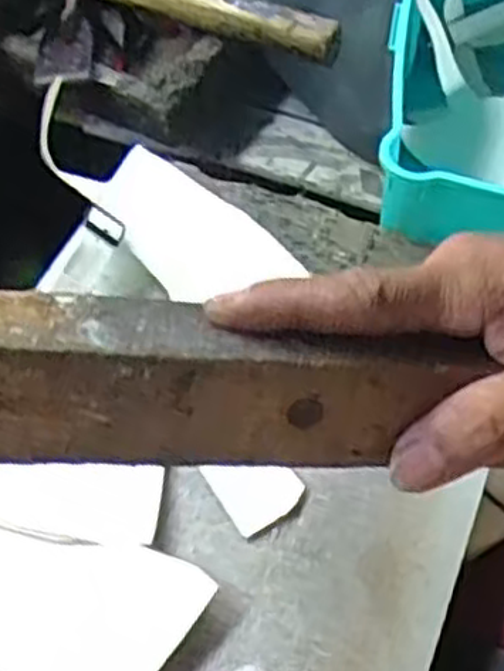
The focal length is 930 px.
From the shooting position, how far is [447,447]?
0.304 metres

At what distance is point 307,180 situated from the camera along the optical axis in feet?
2.424

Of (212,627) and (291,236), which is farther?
(291,236)

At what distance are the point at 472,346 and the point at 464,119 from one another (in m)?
0.462

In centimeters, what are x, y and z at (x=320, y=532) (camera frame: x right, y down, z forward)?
(3.5, 9.9, 47.4)

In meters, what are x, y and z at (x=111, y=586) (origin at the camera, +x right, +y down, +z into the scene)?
(-0.066, 0.118, 0.453)

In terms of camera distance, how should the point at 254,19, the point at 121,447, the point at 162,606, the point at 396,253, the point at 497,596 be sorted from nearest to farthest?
the point at 121,447 < the point at 162,606 < the point at 497,596 < the point at 396,253 < the point at 254,19

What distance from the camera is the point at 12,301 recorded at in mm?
280

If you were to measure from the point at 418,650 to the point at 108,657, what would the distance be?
144mm

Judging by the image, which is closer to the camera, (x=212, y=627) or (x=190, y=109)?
(x=212, y=627)

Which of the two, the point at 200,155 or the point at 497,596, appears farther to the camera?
the point at 200,155

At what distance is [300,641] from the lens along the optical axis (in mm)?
450

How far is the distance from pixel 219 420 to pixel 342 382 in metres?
0.040

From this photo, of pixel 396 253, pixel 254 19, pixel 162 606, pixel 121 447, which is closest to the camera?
pixel 121 447

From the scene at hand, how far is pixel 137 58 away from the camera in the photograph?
77.8 centimetres

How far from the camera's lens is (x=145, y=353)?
272 mm

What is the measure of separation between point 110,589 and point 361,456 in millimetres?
189

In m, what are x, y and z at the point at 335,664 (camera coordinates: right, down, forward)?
(0.040, 0.154, 0.444)

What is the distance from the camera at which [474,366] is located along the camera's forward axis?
1.034ft

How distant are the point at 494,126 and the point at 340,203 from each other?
0.141 metres

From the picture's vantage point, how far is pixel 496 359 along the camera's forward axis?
318 mm

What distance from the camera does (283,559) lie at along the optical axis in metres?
0.469
